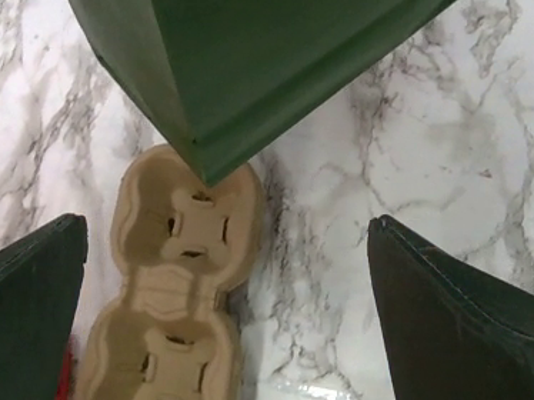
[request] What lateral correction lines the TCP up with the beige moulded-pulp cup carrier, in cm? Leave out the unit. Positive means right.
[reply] -6.0
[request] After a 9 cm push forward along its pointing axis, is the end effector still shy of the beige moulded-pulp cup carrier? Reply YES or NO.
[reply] NO
